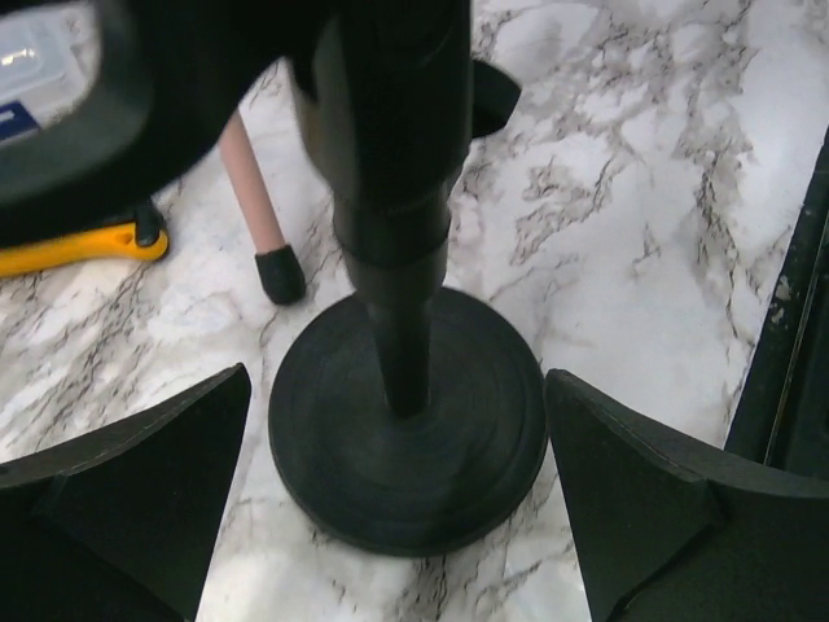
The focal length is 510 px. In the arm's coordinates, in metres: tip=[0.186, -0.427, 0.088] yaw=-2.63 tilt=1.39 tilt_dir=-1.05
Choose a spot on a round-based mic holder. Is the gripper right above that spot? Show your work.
Round-based mic holder: pixel (419, 485)
Going straight down, the gripper lands at: (395, 381)
Offset right in the image ~ 0.006 m
Offset up in the image ~ -0.017 m
Image right, in the arm's axes = (cos(yaw), sin(yaw)) = (cos(-2.63), sin(-2.63)) = (-0.872, -0.490)
Image up, in the arm's axes = (-sin(yaw), cos(yaw)) = (0.490, -0.872)
Move = offset right * image right + offset up * image up = 0.006 * (-0.872, -0.490) + (-0.017) * (0.490, -0.872) = (-0.014, 0.012) m
New position = tip + move = (0.186, -0.427) + (-0.014, 0.012) = (0.172, -0.415) m
Distance to move = sqrt((-0.014)**2 + 0.012**2) = 0.018 m
Lined up (within 0.02 m)? 0.018 < 0.02, so yes
